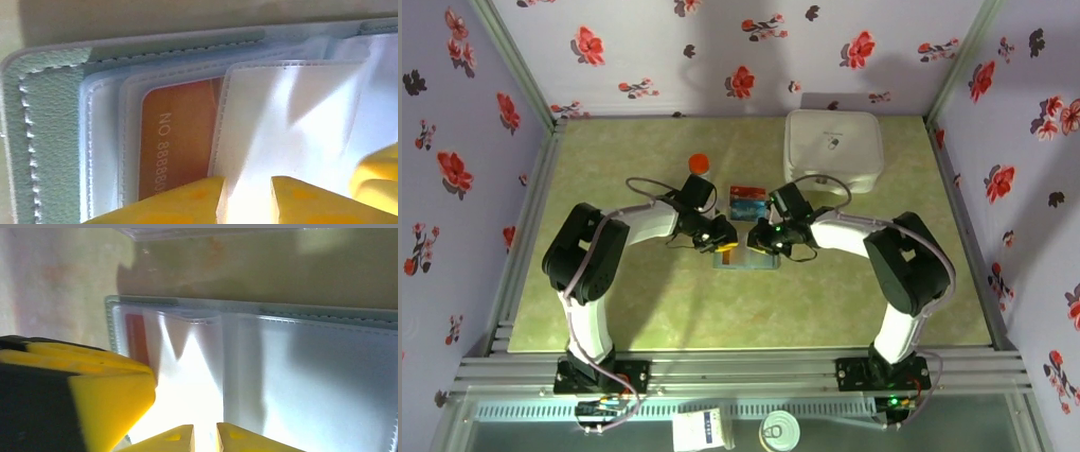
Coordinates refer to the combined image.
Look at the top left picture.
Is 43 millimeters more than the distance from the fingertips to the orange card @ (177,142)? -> yes
